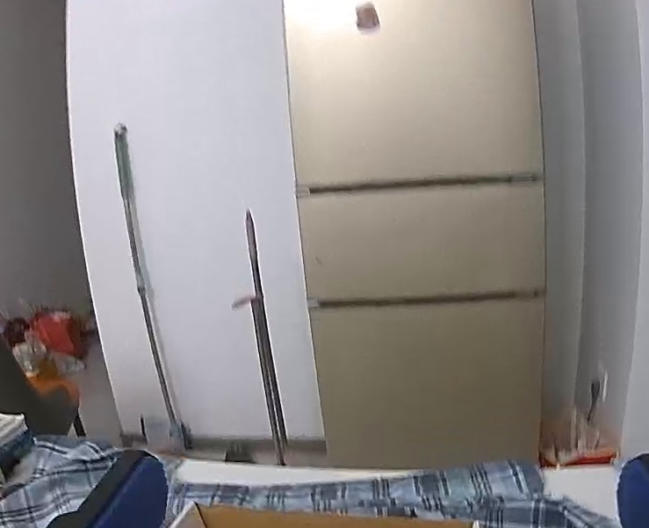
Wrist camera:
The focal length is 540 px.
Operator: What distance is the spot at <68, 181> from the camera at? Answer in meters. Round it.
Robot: ~3.44 m
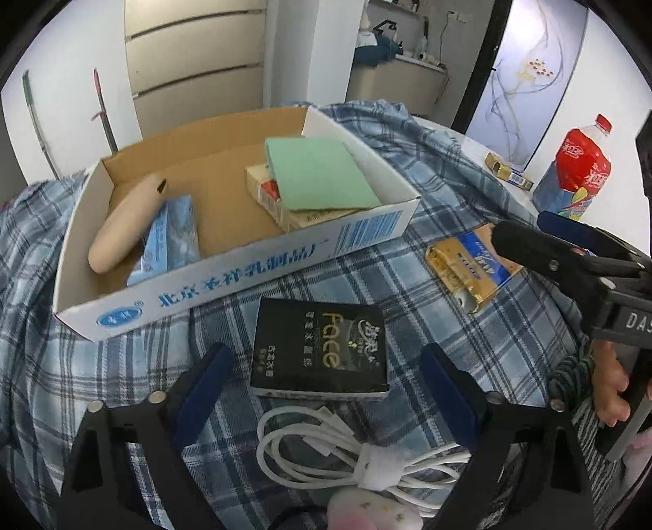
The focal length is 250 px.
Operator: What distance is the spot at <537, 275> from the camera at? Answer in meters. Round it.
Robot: ~0.19 m
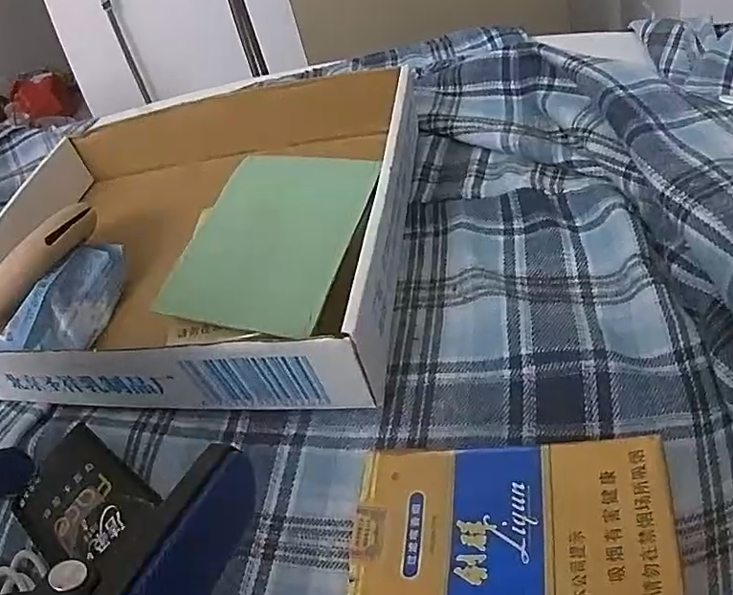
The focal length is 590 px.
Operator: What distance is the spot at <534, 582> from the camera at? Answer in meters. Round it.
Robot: ~0.13 m
